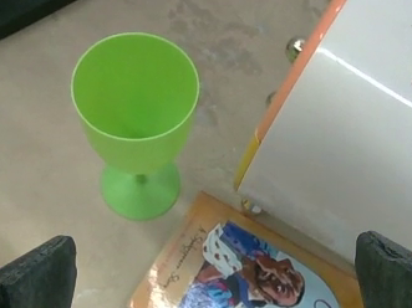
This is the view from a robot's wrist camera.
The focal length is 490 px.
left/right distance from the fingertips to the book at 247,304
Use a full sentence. Compared with the fingertips, the book at 247,304 sits off to the side by 1.2 in to the right.
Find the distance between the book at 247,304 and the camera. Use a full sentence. In camera coordinates, the book at 247,304 has a depth of 16.9 in.
